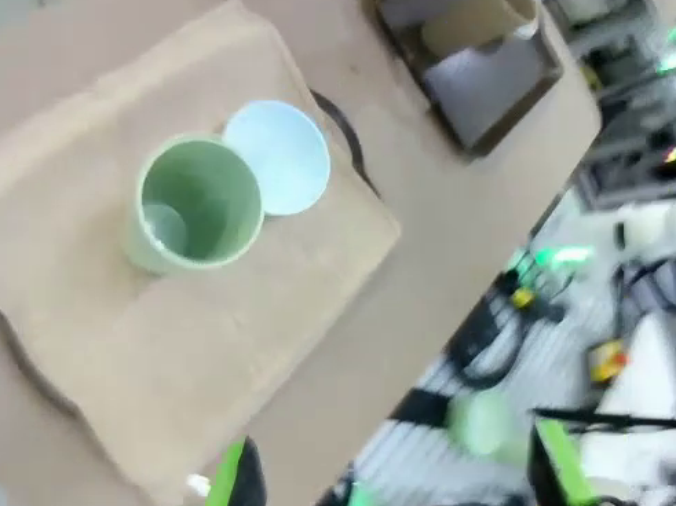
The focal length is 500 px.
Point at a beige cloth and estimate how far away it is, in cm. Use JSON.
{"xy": [168, 362], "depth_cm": 43.9}
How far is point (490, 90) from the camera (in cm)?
75.3
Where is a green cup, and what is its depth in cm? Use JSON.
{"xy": [196, 211], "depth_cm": 42.0}
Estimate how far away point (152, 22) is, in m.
0.452
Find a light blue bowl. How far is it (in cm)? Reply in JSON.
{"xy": [278, 140], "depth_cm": 47.2}
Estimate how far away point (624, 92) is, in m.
2.028
